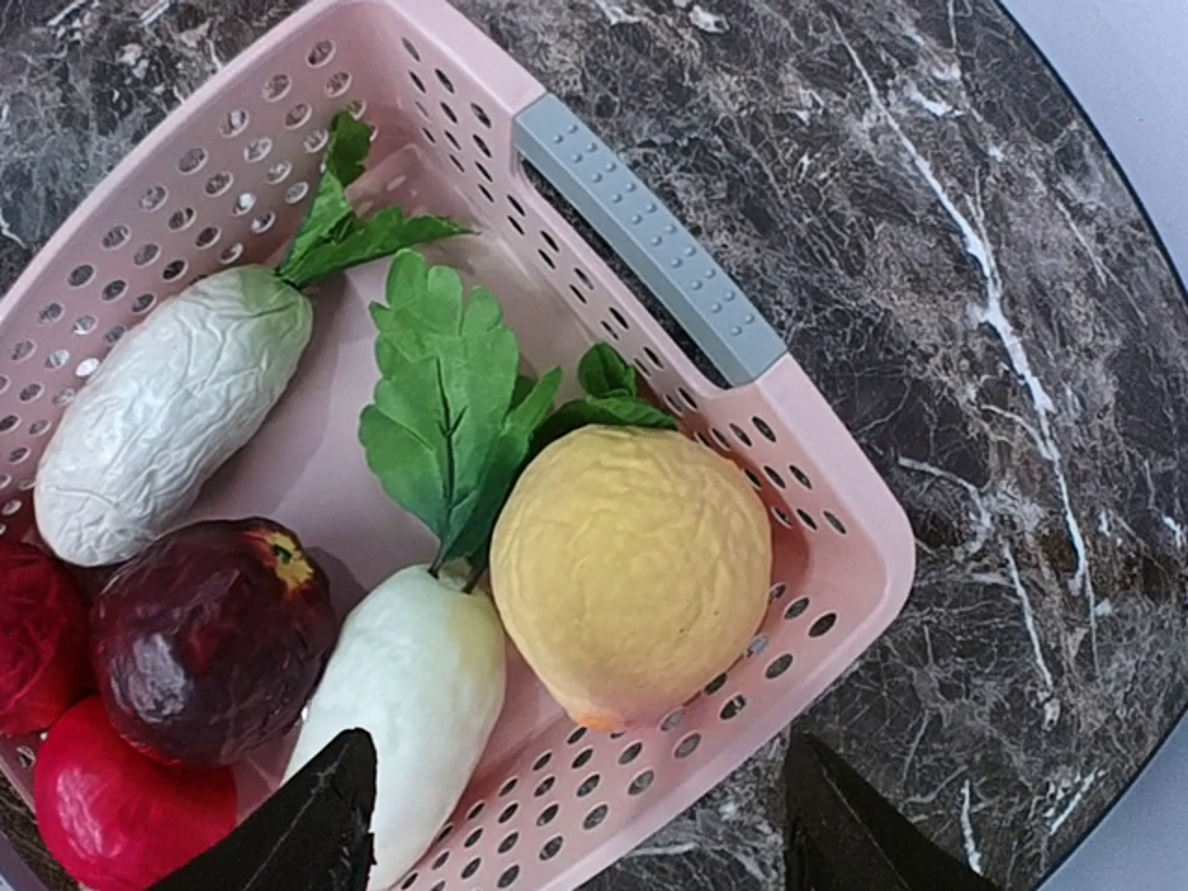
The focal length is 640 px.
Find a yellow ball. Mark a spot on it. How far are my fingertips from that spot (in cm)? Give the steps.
Where the fingertips would meet: at (579, 769), depth ≈ 9.4 cm
Yellow ball: at (633, 537), depth ≈ 13.9 cm
Forward = object depth - fingertip depth = 13.9 - 9.4 = 4.5 cm
Right of the fingertips ≈ 1.2 cm
Down from the fingertips ≈ -3.2 cm
Distance = √(forward² + right² + down²) = √(4.5² + 1.2² + (-3.2)²) = 5.7 cm
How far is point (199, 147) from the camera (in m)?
0.134
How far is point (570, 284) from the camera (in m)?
0.190
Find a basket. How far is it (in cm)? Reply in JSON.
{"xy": [212, 193], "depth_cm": 15.2}
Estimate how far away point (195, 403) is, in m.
0.160
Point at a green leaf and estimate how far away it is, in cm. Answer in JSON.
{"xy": [604, 372], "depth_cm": 20.3}
